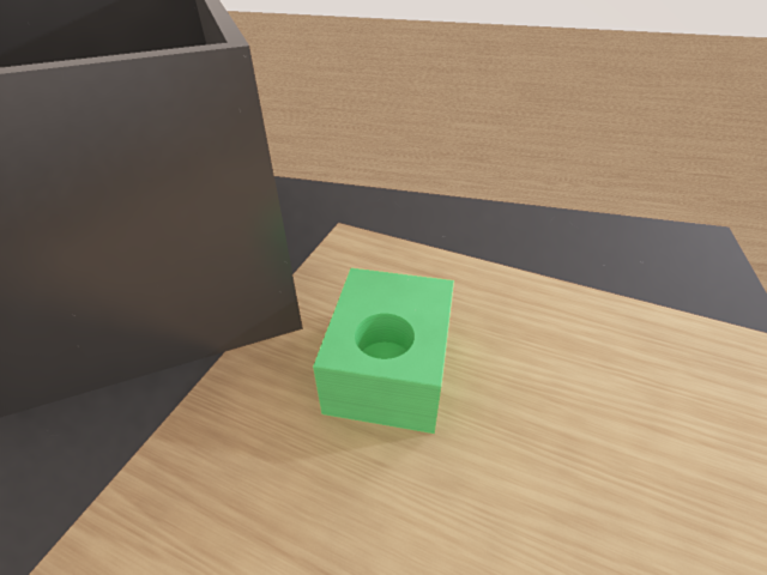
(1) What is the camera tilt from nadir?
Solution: 47°
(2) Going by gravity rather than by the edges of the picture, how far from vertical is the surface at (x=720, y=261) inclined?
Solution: 90°
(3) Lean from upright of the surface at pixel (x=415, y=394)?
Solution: 0°
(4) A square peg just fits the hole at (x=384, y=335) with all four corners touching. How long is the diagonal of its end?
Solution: 3.6cm
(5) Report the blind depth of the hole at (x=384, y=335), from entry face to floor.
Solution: 2.8cm
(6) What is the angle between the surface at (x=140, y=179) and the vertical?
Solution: 0°
